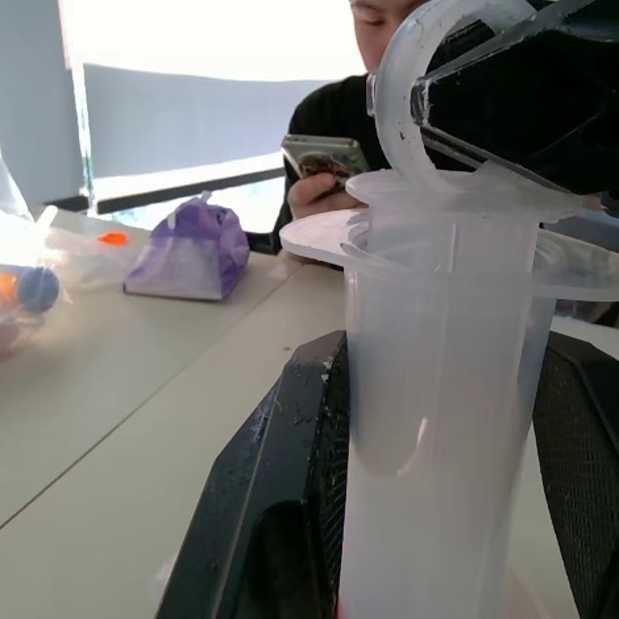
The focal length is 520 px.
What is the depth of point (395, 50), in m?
0.077
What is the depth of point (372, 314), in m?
0.089
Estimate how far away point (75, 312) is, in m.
0.466
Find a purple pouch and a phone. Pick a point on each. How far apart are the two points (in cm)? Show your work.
Purple pouch: pixel (195, 249), depth ≈ 51.2 cm
Phone: pixel (322, 154), depth ≈ 50.8 cm
Gap in the image plane ≈ 15.6 cm
Depth gap = 51.2 - 50.8 = 0.4 cm
Distance = sqrt(gap in the image plane^2 + depth gap^2) = sqrt(15.6^2 + 0.4^2) = 15.6 cm
